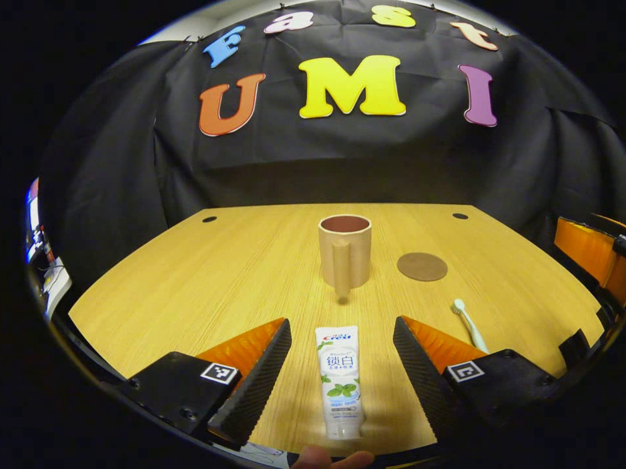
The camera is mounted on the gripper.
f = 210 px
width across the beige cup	6.6 cm
